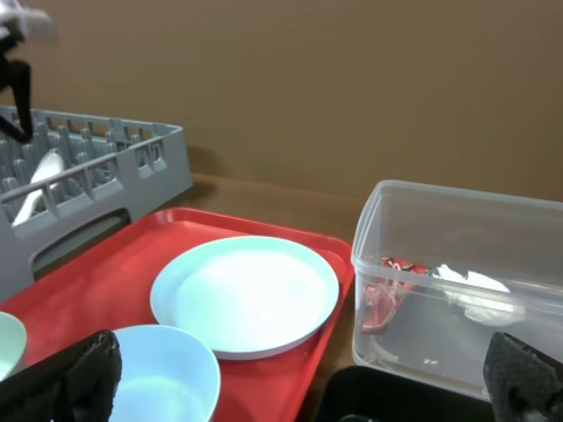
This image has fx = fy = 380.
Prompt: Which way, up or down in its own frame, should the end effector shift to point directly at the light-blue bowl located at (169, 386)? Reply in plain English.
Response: In the end effector's frame, pointing straight at the light-blue bowl located at (169, 386) requires the gripper to move down.

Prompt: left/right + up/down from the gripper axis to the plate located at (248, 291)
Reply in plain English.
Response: To center the plate located at (248, 291) on the tool axis, the gripper moves 5.9 cm left and 17.2 cm down.

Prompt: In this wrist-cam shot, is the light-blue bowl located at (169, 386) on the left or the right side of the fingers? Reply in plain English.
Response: That's left.

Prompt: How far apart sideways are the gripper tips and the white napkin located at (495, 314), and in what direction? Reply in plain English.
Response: 13.0 cm right to line up with the white napkin.

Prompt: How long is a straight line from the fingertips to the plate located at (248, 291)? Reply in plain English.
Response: That's about 31.4 cm.

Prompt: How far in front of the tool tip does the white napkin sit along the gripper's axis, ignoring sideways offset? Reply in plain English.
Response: Looks like 13.3 cm.

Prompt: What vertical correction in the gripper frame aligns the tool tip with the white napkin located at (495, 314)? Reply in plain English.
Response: The gripper's vertical error to the white napkin located at (495, 314), expressed in its own frame, is 10.0 cm down.

